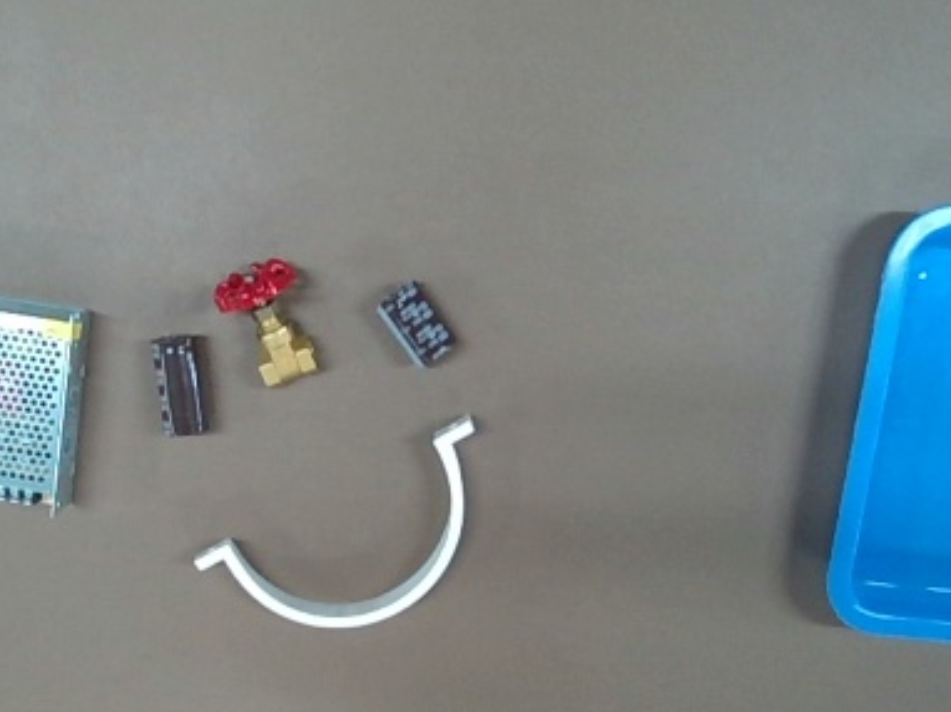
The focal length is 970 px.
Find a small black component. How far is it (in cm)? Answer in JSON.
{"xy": [178, 354], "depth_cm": 60.3}
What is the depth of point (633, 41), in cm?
57.4
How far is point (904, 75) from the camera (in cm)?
56.9
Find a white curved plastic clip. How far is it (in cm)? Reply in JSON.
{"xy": [389, 603], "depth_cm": 62.8}
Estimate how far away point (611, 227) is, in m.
0.594
